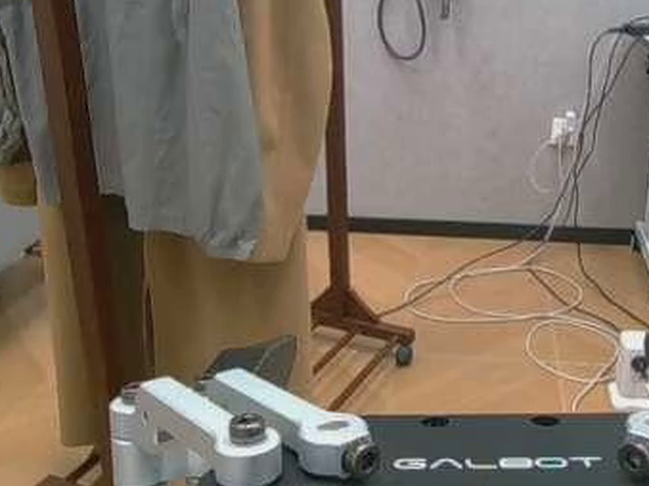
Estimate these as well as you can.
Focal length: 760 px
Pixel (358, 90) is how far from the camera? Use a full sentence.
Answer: The camera's distance to pixel (358, 90) comes out to 2.44 m.
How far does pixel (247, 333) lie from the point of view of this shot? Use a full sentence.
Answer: The camera sees pixel (247, 333) at a depth of 1.12 m.
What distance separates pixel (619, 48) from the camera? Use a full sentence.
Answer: The distance from the camera to pixel (619, 48) is 2.21 m.
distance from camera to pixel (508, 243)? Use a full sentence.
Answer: In camera coordinates, pixel (508, 243) has a depth of 2.50 m.
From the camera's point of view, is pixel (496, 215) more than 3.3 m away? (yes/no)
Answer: No
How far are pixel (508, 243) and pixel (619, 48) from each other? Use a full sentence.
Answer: From pixel (508, 243) to pixel (619, 48) it is 0.74 m.
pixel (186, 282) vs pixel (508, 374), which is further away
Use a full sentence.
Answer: Ranking pixel (186, 282) and pixel (508, 374) by depth, the farther comes out as pixel (508, 374).
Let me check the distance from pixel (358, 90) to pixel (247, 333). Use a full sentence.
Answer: Going straight from pixel (358, 90) to pixel (247, 333) covers 1.48 m.
